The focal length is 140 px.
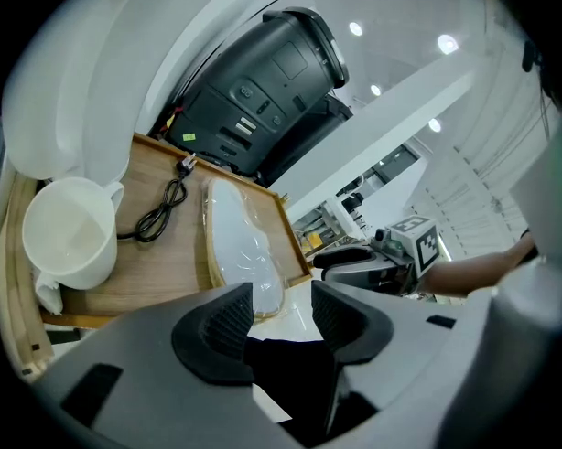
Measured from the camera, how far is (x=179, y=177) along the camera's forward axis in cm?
21.0

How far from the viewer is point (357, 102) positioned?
12.919 feet

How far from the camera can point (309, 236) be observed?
1.638 m

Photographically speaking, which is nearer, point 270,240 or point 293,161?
point 270,240

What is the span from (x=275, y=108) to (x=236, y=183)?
21.73 inches

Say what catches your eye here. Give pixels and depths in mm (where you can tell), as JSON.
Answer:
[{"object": "white cup", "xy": [70, 236]}, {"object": "slippers", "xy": [238, 243], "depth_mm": 219}]

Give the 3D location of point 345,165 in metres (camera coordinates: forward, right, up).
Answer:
(0.633, 0.332, 0.305)

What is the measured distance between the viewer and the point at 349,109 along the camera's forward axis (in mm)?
778

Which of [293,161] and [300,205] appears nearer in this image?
[300,205]

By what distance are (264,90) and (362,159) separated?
60.0 cm

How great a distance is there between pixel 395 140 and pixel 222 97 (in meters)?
0.922

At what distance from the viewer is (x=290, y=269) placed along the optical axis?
33.2cm

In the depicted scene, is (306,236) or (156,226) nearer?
(156,226)

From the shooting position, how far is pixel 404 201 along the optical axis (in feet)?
13.306

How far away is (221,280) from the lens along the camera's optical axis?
165 mm

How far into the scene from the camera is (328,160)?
69.3 centimetres

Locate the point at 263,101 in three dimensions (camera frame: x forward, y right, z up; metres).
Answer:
(0.527, -0.089, 0.595)
